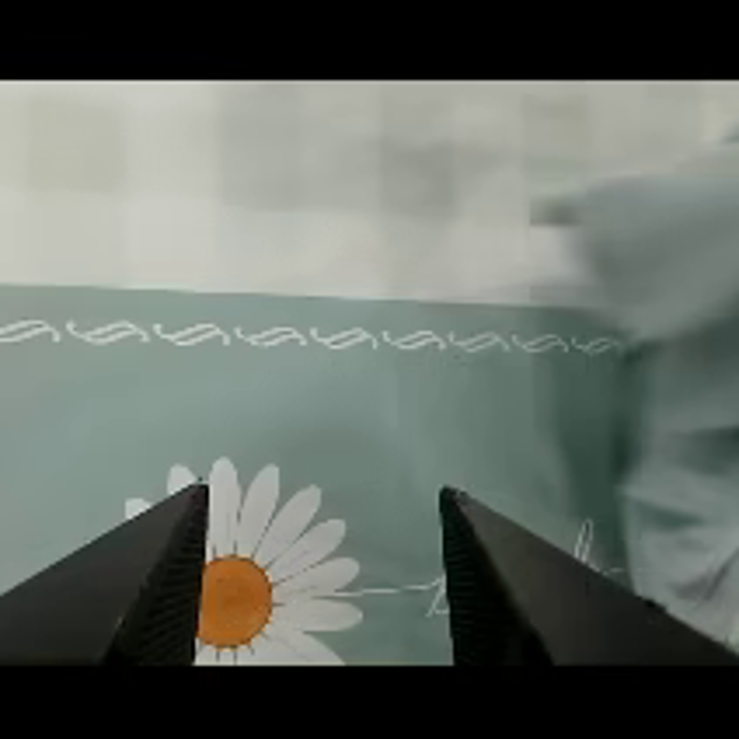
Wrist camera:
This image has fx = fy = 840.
**How far is the surface at (15, 259) to the surface at (287, 364) (mm)? Roughly is fine. Digits only.**
118

**Is the surface at (207, 629) at less than 800 mm from the camera? Reply YES or NO.**
YES

**How far off is the surface at (357, 468) from whoever took this picture (mm)? Roughly is fine. Digits only.**
373

**How far away does the surface at (625, 144) sit from the point where this was shot (mm)? Roughly is fine. Digits only.**
448

**What's the distance from my viewpoint to the surface at (186, 228) (mm)? Roughly is fine. Digits only.**
353

**I want to know how far the surface at (61, 503) is from the camera. Answer in mm. Roughly is fine. Digits only.**
323

**Need depth of the surface at (287, 364) from the camera. Answer in mm. Roughly is fine. Digits only.**
365

